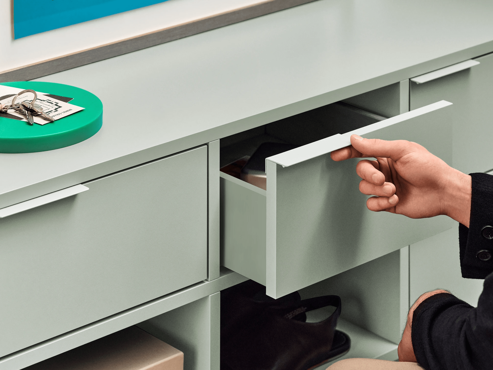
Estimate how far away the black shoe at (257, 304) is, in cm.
200.9
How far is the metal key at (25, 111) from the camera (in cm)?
169.4
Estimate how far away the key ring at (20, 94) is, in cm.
169.7
